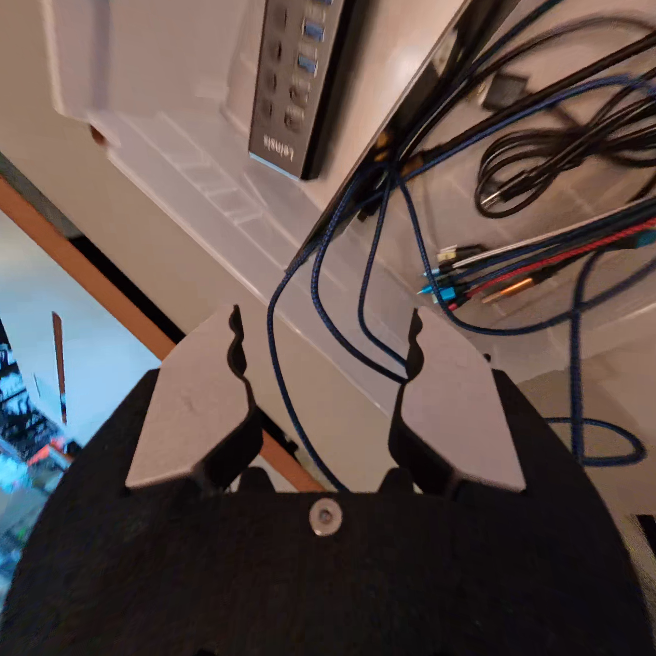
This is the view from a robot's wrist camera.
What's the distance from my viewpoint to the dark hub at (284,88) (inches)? Approximately 6.4 in
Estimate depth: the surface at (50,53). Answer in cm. Approximately 12.7 cm
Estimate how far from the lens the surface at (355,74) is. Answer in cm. Approximately 16.5 cm
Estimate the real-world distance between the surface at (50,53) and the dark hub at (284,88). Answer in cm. Approximately 10.9 cm
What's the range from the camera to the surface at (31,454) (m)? Approximately 3.947 m
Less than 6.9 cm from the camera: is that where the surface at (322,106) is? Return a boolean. False
